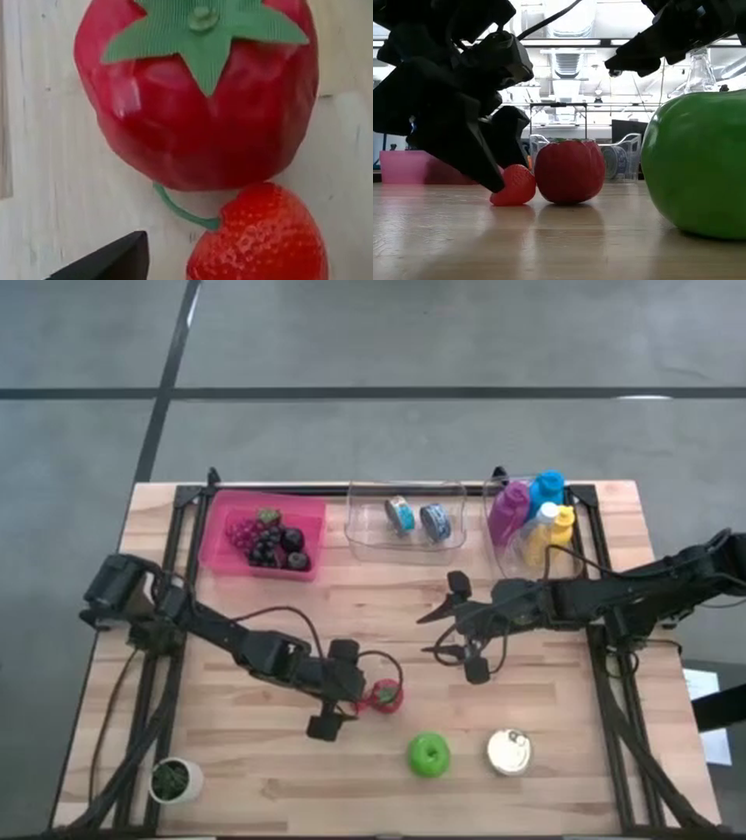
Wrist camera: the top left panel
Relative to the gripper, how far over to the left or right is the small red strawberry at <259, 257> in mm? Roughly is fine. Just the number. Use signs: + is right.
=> -3
